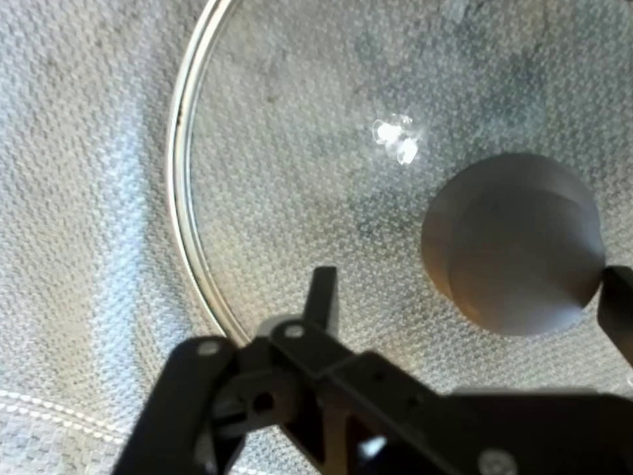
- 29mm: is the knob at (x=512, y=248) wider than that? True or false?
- true
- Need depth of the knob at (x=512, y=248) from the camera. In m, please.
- 0.149m
